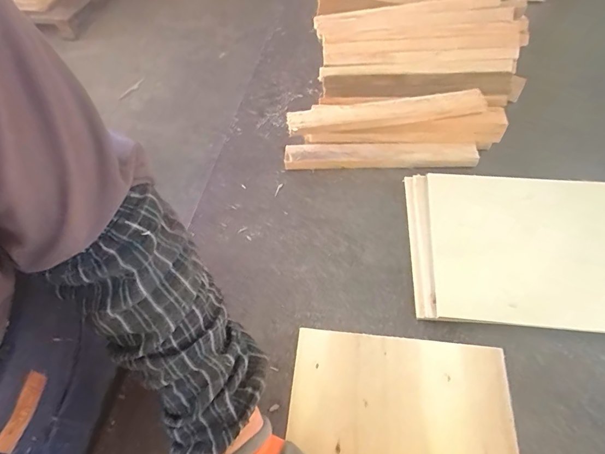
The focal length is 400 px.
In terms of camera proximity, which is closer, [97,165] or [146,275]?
[97,165]

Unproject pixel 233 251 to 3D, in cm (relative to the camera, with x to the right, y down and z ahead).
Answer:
(-10.0, 3.5, 58.2)

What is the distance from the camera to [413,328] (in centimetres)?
49.9

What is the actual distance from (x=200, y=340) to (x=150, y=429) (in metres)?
0.195

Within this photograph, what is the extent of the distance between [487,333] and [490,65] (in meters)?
0.424

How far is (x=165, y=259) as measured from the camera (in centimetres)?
29.8

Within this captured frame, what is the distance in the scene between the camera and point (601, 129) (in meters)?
0.704

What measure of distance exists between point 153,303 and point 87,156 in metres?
0.116

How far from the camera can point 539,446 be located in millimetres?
429

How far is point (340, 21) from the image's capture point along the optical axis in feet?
2.193

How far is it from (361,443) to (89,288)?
0.298 m

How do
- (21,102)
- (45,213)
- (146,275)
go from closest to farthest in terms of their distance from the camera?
(21,102) < (45,213) < (146,275)

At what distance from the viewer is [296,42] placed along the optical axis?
86.4 cm

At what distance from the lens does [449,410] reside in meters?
0.420

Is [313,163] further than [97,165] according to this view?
Yes

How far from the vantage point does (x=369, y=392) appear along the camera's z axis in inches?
16.96

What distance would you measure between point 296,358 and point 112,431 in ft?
0.733

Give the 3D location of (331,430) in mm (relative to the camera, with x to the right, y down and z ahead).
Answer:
(30, 210, 414)

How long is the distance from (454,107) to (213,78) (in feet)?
5.138

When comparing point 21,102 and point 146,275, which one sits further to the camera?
point 146,275

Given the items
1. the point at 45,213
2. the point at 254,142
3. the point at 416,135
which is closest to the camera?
the point at 45,213

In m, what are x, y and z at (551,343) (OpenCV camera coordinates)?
(0.298, 0.139, 0.481)

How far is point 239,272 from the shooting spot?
558mm
